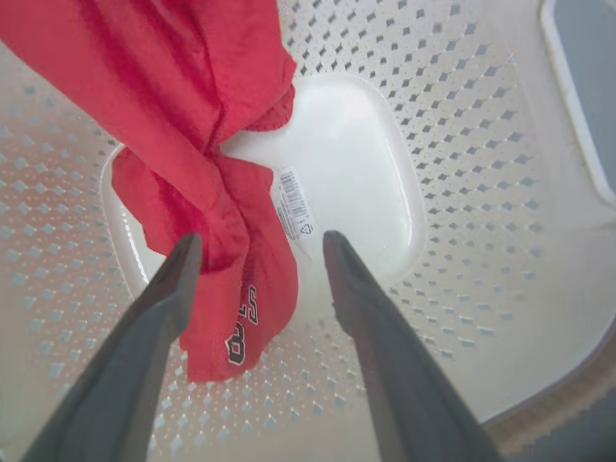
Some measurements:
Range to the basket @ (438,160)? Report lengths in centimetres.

25.4 cm

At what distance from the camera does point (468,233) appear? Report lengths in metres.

0.243 m

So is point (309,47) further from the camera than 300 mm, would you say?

nope

